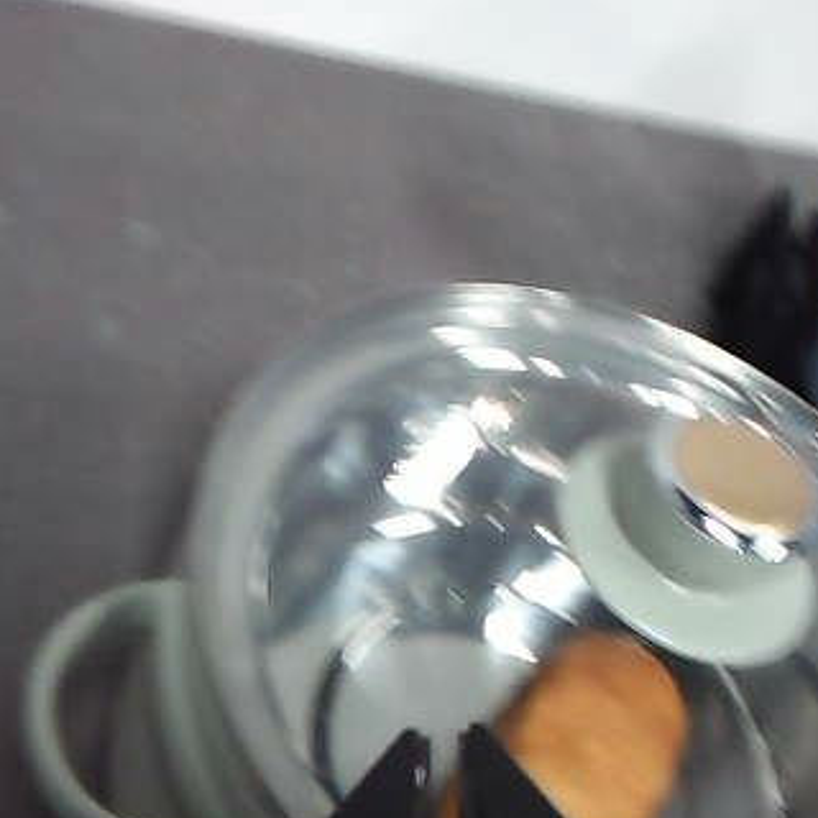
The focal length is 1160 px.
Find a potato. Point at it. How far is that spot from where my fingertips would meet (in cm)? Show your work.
Where the fingertips would meet: pixel (455, 763), depth ≈ 12.3 cm
Potato: pixel (596, 752), depth ≈ 32.5 cm
Ahead = object depth − fingertip depth = 32.5 − 12.3 = 20.2 cm
Right of the fingertips ≈ 4.1 cm
Down from the fingertips ≈ 4.6 cm
Straight-line distance = √(ahead² + right² + down²) = √(20.2² + 4.1² + 4.6²) = 21.1 cm
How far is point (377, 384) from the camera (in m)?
0.355
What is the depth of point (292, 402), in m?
0.327
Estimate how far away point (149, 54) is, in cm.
66.2
